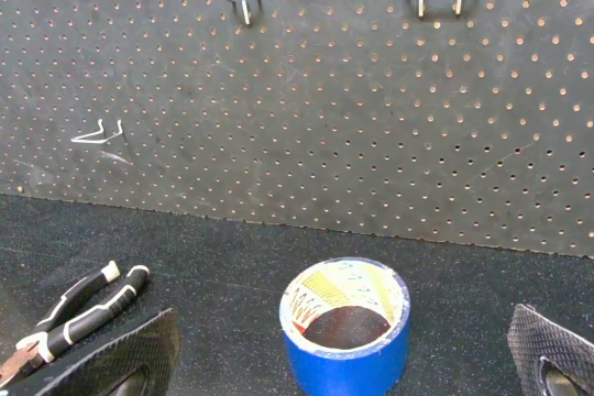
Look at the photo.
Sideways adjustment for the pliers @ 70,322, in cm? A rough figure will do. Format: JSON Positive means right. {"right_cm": -22}
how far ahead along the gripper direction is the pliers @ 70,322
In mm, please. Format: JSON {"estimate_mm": 129}
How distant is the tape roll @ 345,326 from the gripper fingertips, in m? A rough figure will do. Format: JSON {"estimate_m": 0.20}
